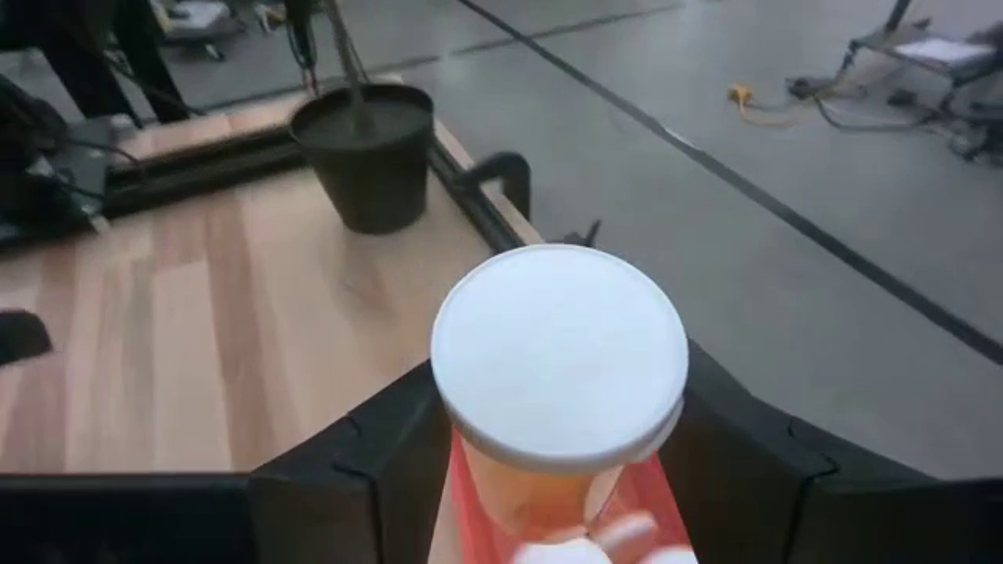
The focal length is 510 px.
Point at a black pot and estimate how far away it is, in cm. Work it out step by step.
Pixel: (370, 166)
Opposite edges: (307, 159), (425, 159)
Size in pixels = 425 − 307 = 118 px
Actual size ≈ 9.2 cm
Depth = focal length × actual size / size in pixels = 510 × 9.2 / 118 = 39.8 cm
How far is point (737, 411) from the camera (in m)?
0.077
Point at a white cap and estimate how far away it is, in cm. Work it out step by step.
Pixel: (561, 353)
Opposite edges: (431, 358), (687, 358)
Size in pixels = 687 − 431 = 256 px
Actual size ≈ 4.3 cm
Depth = focal length × actual size / size in pixels = 510 × 4.3 / 256 = 8.6 cm
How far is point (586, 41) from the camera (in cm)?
295.1
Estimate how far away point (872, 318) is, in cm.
146.4
